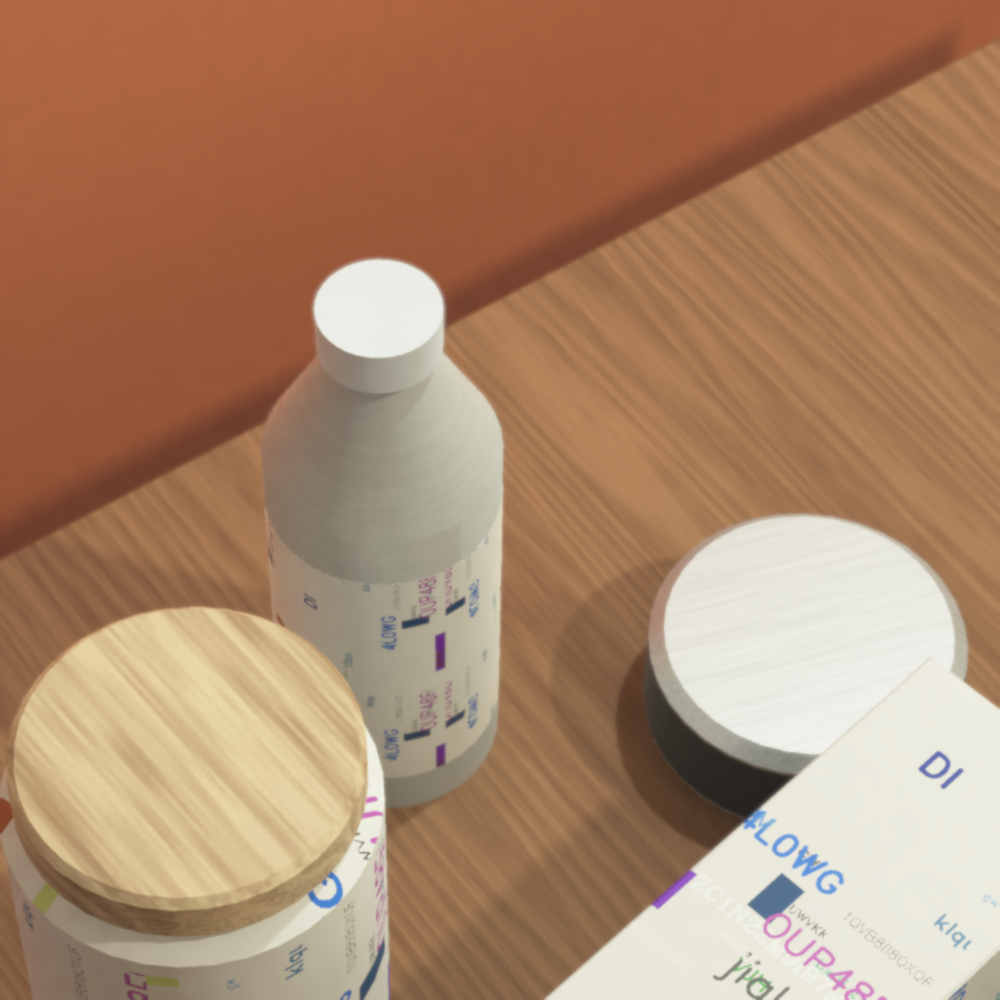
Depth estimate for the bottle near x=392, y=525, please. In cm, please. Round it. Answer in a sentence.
I'd estimate 81 centimetres.
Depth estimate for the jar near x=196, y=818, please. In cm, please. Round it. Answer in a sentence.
I'd estimate 73 centimetres.
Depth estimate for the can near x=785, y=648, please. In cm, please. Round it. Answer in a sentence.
I'd estimate 89 centimetres.
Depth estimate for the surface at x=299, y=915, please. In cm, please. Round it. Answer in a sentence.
I'd estimate 74 centimetres.
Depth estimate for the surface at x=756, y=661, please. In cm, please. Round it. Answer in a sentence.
I'd estimate 89 centimetres.
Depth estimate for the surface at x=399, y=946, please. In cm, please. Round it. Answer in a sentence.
I'd estimate 88 centimetres.
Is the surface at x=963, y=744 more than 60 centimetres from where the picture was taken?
Yes
